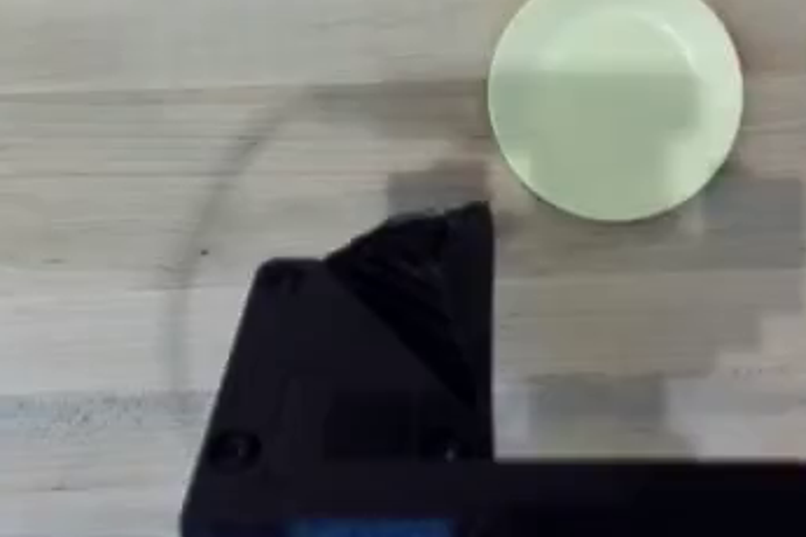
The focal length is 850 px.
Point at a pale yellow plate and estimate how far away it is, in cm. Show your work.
Position in the image: (617, 80)
Opposite edges: (489, 94), (741, 94)
Apparent span = 741 - 489 = 252 px
Real span ≈ 11.4 cm
Distance from the camera = focal length · real span / apparent span = 850 · 11.4 / 252 = 38.5 cm
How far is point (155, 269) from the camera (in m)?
0.388
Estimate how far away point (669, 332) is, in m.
0.392
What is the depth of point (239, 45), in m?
0.389
